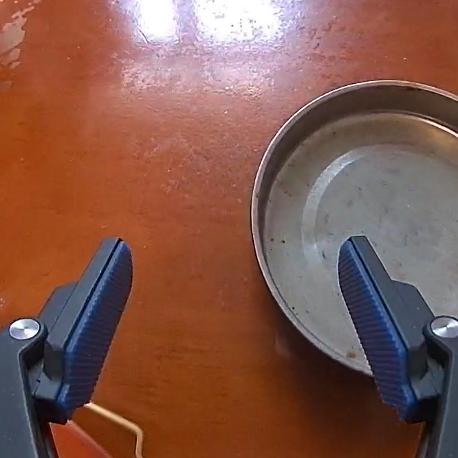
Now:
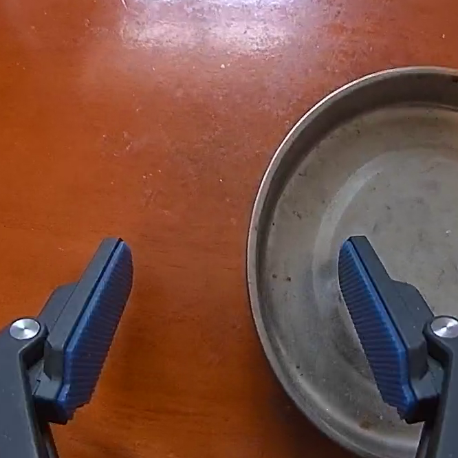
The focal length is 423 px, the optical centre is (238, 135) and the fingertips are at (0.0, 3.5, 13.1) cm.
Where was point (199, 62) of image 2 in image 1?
[208, 85]
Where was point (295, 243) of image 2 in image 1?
[287, 215]
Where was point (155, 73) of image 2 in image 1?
[173, 93]
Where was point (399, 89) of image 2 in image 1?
[363, 99]
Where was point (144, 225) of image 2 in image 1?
[169, 205]
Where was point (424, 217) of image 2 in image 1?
[389, 195]
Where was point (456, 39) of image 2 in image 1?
[416, 60]
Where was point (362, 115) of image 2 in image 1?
[336, 120]
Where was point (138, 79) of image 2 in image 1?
[159, 98]
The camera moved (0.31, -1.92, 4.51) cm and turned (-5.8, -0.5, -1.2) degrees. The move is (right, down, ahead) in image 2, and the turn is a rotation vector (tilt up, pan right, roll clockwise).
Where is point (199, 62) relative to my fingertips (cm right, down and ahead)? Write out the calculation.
In image 1: (208, 85)
Lens distortion: small
Corrected for the turn = (208, 85) rotated by (5.8, 0.5, 1.2) degrees = (213, 40)
Shift in y = 40 - 62 = -22 px
Pixels from centre = 40 - 135 = -95 px
Depth = (focal length * move down - pixels from centre * move ahead) / shift = (423 * (-1.92) - (-95) * 4.51) / (-22) = (-812.16 - (-428.45)) / (-22) = -383.71 / (-22) = 17.4 cm
Right of the camera = (x - centre x) * depth / focal length = (199 - 238) * 17.4 / 423 = -1.6 cm
Down from the camera = (y - centre y) * depth / focal length = (62 - 135) * 17.4 / 423 = -3.0 cm
From the fingertips = (right, down, depth) - fingertips = (-1.6, -3.0, 17.4) - (0.0, 3.5, 13.1) = (-1.6, -6.5, 4.3) cm
Between the fingers? no
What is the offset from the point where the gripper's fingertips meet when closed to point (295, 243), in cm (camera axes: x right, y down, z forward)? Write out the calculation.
In image 1: (287, 215)
Lens distortion: small
Corrected for the turn = (287, 215) rotated by (5.8, 0.5, 1.2) degrees = (289, 172)
Shift in y = 172 - 243 = -71 px
Pixels from centre = 172 - 135 = 37 px
Depth = (focal length * move down - pixels from centre * move ahead) / shift = (423 * (-1.92) - 37 * 4.51) / (-71) = (-812.16 - 166.87) / (-71) = -979.03 / (-71) = 13.8 cm
Right of the camera = (x - centre x) * depth / focal length = (295 - 238) * 13.8 / 423 = 1.9 cm
Down from the camera = (y - centre y) * depth / focal length = (243 - 135) * 13.8 / 423 = 3.5 cm
From the fingertips = (right, down, depth) - fingertips = (1.9, 3.5, 13.8) - (0.0, 3.5, 13.1) = (1.9, 0.0, 0.7) cm
Between the fingers? maybe
